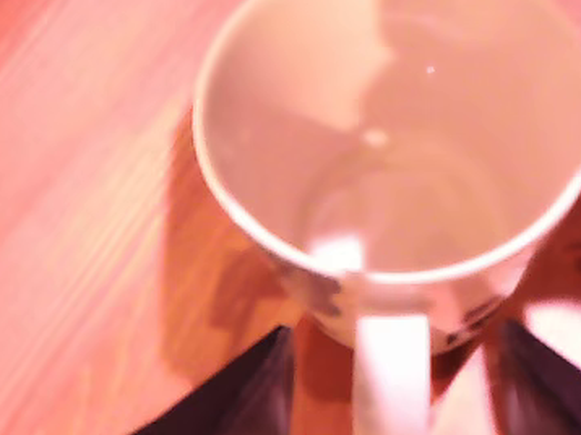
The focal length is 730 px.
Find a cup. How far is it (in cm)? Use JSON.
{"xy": [400, 99], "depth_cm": 20.4}
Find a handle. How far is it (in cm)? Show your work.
Position in the image: (393, 343)
Endpoints: (352, 396), (429, 396)
Span in the image = 429 − 352 = 77 px
Actual span ≈ 1.4 cm
Distance = focal length × actual span / span in the image = 730 × 1.4 / 77 = 13.3 cm
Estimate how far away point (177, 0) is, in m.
0.268
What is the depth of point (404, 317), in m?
0.140
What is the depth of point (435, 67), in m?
0.192
